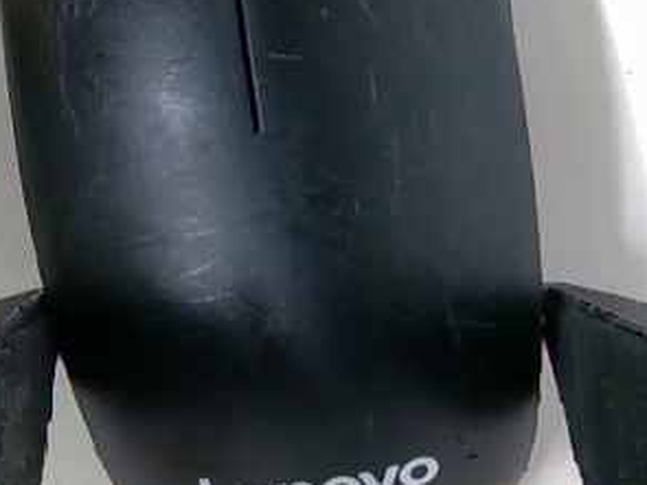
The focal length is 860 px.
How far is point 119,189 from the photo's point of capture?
9.3 centimetres

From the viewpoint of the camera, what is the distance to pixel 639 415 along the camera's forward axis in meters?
0.09

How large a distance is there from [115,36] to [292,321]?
37 mm

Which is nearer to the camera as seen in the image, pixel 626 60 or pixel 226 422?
pixel 226 422

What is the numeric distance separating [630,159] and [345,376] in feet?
0.22

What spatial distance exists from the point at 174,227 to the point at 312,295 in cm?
1.6

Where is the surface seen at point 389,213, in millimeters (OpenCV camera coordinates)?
(7, -3, 92)

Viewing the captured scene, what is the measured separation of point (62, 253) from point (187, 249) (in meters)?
0.02

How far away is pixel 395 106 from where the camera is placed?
3.72 inches

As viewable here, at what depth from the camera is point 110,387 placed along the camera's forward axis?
9.5 cm

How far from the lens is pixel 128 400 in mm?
94

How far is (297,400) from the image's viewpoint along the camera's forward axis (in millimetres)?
89

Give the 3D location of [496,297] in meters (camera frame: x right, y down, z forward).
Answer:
(0.019, 0.006, 0.097)

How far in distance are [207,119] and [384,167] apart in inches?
0.77

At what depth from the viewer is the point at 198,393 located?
0.09 meters

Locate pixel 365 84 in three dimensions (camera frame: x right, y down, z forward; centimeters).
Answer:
(0.4, -1.7, 9.4)

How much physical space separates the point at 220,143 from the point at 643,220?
72mm

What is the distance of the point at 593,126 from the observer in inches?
5.25

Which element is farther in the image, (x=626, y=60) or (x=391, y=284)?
(x=626, y=60)

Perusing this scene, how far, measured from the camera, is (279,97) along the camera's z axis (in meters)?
0.09

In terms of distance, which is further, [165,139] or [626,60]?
[626,60]
